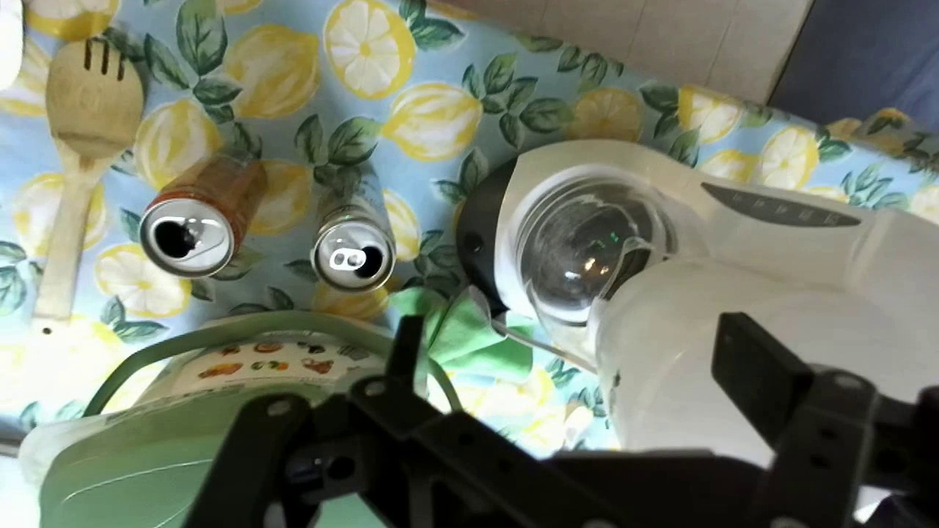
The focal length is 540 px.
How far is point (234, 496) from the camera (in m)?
0.085
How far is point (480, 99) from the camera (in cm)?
48.6
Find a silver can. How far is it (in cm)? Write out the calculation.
Position in the image: (353, 248)
Edge pixels: (320, 226), (393, 238)
Apparent size = √((393 - 320)² + (238 - 226)²) = 74 px
Physical size ≈ 4.8 cm
Depth = focal length · physical size / apparent size = 540 · 4.8 / 74 = 35.0 cm
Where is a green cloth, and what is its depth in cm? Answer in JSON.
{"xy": [467, 347], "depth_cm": 53.5}
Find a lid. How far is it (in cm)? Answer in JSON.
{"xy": [187, 237], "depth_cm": 33.5}
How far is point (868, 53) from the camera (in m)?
1.360
